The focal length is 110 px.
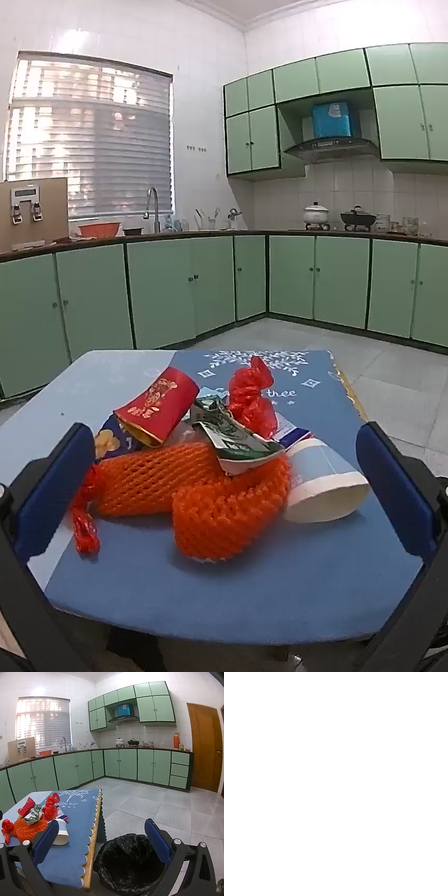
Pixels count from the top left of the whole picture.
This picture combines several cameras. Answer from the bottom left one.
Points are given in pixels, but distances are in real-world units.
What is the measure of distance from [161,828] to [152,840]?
1.080m

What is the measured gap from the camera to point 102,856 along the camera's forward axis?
16.44 inches

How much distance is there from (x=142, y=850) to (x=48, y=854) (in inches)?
18.88

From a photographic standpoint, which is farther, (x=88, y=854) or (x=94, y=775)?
(x=94, y=775)

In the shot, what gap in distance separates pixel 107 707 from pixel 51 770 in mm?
2227

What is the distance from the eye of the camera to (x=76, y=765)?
6.869 feet

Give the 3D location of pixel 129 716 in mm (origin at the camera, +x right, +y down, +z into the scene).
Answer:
(431, -1542, 2063)

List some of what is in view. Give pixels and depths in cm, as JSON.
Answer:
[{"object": "black bag", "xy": [129, 863], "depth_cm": 48.2}]

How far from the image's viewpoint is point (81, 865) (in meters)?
0.193

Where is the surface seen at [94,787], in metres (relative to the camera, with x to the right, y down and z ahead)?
(-0.357, 0.076, 2.168)

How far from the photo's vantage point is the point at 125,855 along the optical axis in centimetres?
48.1

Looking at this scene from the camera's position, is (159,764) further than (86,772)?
No

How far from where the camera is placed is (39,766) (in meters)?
1.454

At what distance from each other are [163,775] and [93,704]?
275.8cm

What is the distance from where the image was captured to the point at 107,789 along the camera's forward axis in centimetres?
204.9

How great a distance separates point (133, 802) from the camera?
5.047 feet

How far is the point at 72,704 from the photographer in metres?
2.177

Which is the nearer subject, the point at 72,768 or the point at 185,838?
the point at 185,838
